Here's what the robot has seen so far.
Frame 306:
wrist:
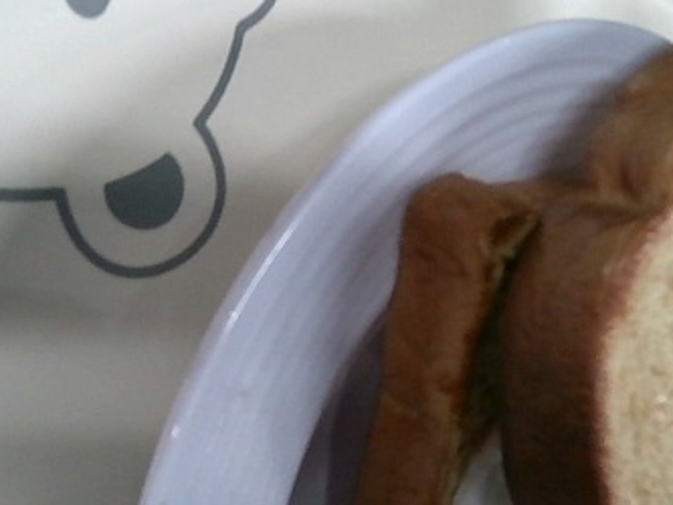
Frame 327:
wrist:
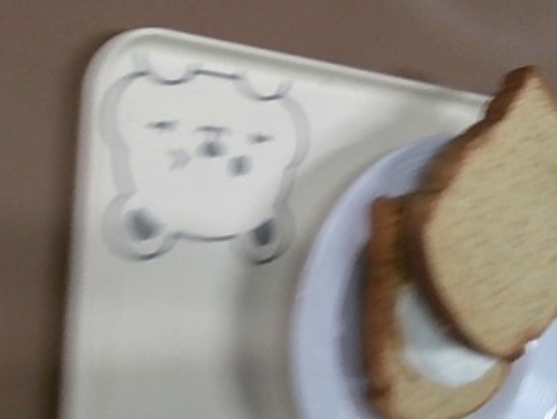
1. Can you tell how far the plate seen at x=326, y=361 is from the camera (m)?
0.401 metres
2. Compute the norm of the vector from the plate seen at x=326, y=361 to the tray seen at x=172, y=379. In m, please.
0.094 metres
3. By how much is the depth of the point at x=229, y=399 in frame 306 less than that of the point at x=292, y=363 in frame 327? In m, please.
0.287 metres
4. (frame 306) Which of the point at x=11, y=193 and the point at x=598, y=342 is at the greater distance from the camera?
The point at x=11, y=193
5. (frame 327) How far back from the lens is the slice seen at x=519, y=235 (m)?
0.396 metres
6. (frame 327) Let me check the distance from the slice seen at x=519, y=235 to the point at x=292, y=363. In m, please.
0.143 metres
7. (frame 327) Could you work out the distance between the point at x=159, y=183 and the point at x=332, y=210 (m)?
0.097 metres
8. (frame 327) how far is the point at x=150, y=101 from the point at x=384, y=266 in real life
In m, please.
0.151 metres
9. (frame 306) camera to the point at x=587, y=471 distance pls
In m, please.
0.120 metres
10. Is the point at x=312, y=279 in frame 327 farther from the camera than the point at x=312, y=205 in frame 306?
Yep
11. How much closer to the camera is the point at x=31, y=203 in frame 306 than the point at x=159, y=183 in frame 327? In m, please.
0.207 metres
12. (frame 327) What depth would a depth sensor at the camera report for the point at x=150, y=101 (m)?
0.346 metres
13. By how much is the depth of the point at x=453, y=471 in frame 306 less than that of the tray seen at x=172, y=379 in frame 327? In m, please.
0.223 metres
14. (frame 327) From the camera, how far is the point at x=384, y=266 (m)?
0.383 metres
